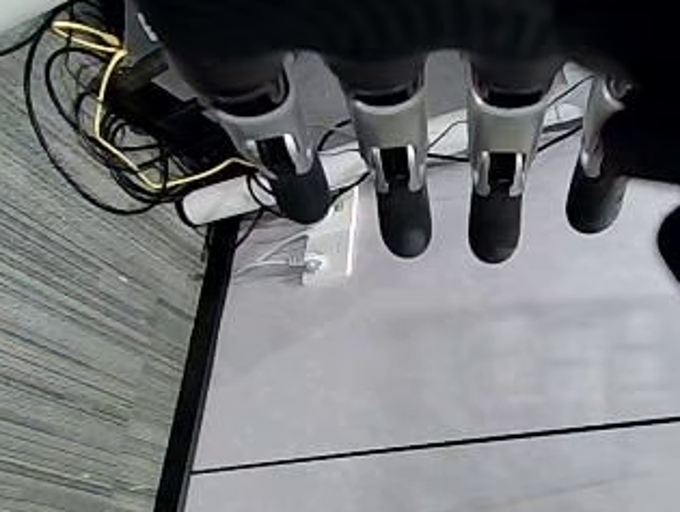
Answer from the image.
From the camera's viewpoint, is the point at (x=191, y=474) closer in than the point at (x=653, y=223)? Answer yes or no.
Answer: no
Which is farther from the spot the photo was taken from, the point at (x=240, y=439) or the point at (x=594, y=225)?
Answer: point at (x=240, y=439)
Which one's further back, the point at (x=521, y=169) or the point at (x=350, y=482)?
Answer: point at (x=350, y=482)
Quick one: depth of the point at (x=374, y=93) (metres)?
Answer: 0.140
